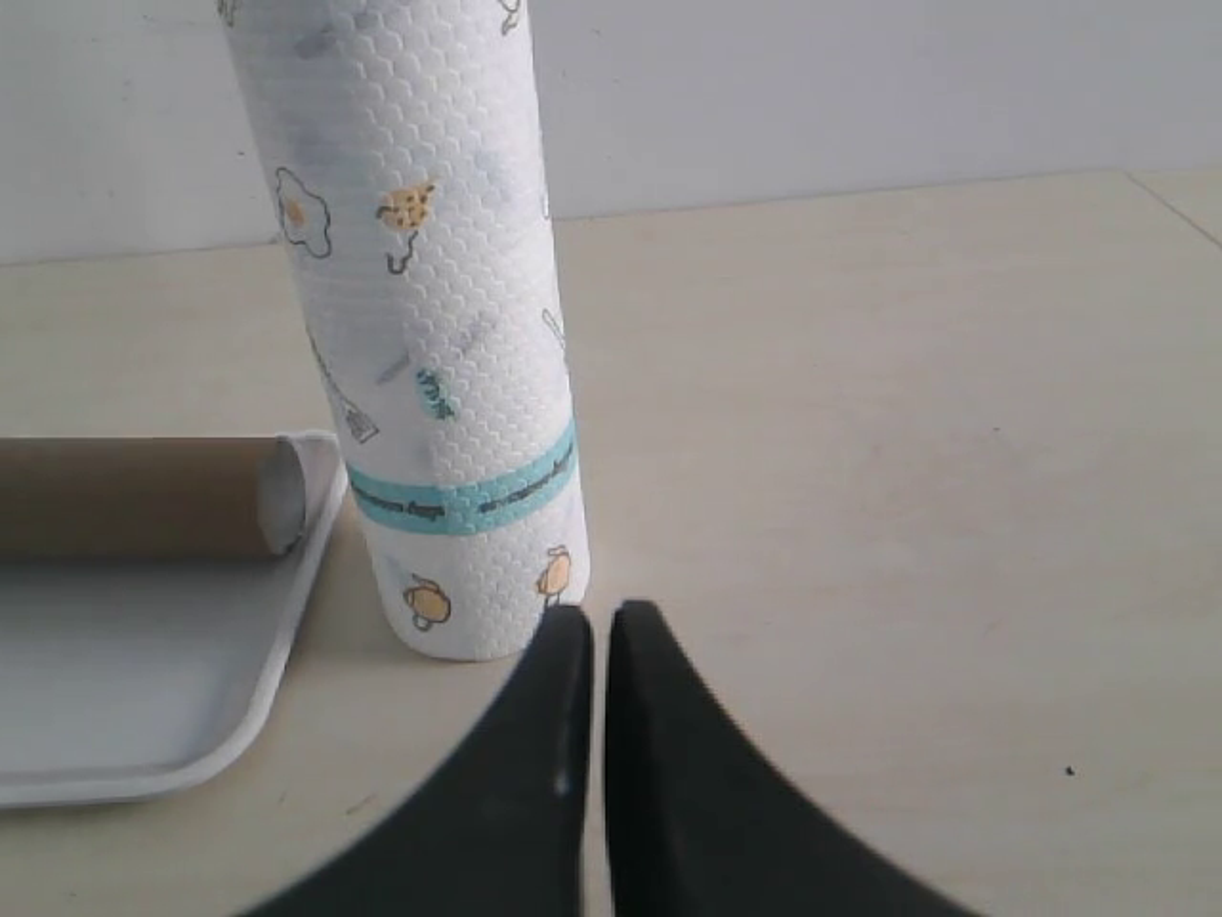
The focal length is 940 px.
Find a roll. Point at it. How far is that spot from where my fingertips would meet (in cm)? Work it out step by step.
Where the fingertips would meet: at (603, 668), depth: about 12.0 cm
Roll: at (392, 109), depth: about 23.7 cm
Ahead = object depth - fingertip depth = 23.7 - 12.0 = 11.7 cm
Right of the fingertips: about -5.3 cm
Down from the fingertips: about -10.9 cm
Straight-line distance = sqrt(ahead^2 + right^2 + down^2) = sqrt(11.7^2 + (-5.3)^2 + (-10.9)^2) = 16.8 cm
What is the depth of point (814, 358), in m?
0.500
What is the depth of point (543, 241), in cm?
28.7
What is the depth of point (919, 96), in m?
0.635
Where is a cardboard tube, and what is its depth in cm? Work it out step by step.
Location: (79, 497)
Edges: (152, 438), (153, 558)
Size in the image = sqrt((153 - 152)^2 + (558 - 438)^2) = 120 px
Actual size: about 5.2 cm
Depth = focal length * actual size / size in the image = 940 * 5.2 / 120 = 40.7 cm
